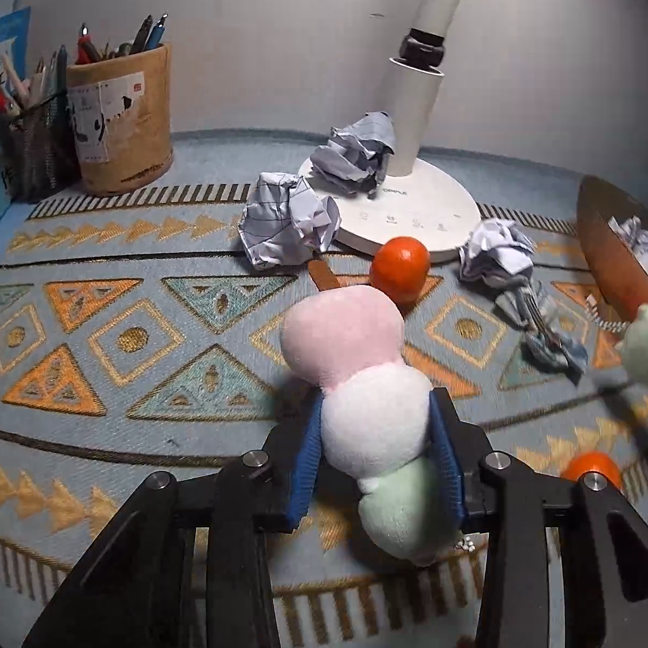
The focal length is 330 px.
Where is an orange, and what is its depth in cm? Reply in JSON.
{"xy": [400, 263], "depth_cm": 18.3}
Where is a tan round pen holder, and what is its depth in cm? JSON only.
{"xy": [121, 111], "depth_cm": 16.2}
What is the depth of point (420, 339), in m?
0.196
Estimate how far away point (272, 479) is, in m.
0.071
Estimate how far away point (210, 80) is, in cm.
23.5
